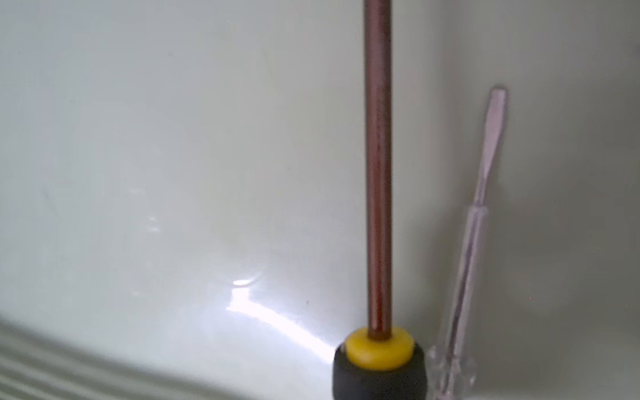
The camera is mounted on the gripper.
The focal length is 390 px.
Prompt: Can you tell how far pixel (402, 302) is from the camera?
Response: 0.098 m.

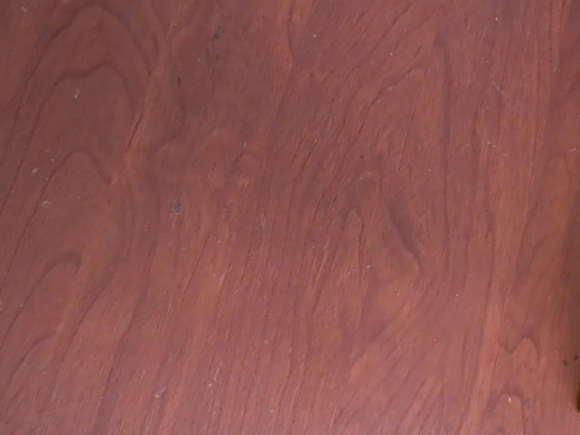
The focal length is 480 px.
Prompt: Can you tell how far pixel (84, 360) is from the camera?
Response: 0.263 m.

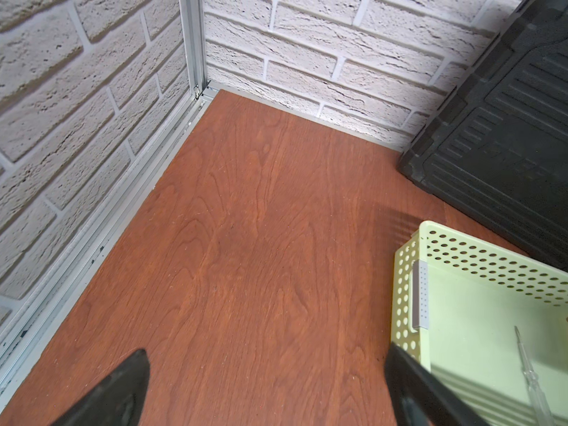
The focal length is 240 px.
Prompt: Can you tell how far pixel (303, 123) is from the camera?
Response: 0.536 m.

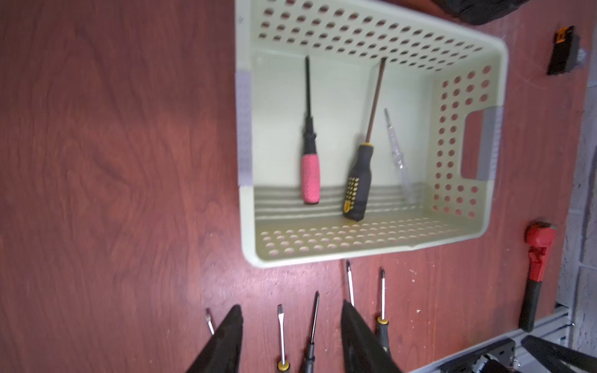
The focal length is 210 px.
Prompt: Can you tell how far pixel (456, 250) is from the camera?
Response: 0.365 m.

